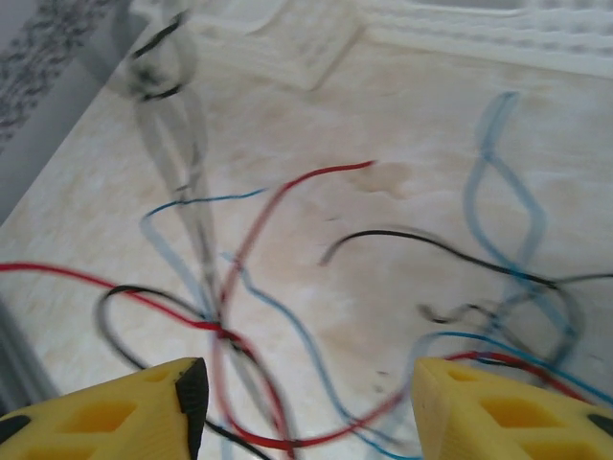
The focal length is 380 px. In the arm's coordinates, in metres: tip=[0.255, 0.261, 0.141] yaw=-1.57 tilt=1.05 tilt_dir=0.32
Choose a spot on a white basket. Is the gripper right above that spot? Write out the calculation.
White basket: at (285, 40)
Where the gripper would land: (426, 411)
Offset right in the picture ≈ -0.052 m
Offset up in the picture ≈ 0.256 m
Picture right, in the arm's axes = (cos(yaw), sin(yaw)) = (cos(-1.57), sin(-1.57)) = (0.001, -1.000)
Picture up, in the arm's axes = (-sin(yaw), cos(yaw)) = (1.000, 0.001)
Move = offset right * picture right + offset up * picture up = -0.052 * (0.001, -1.000) + 0.256 * (1.000, 0.001) = (0.256, 0.052) m
Goal = tip + move = (0.255, 0.261) + (0.256, 0.052) = (0.511, 0.313) m
Length of the move = sqrt(0.256^2 + 0.052^2) = 0.261 m
Lined up (within 0.02 m)? 0.261 >= 0.02, so no
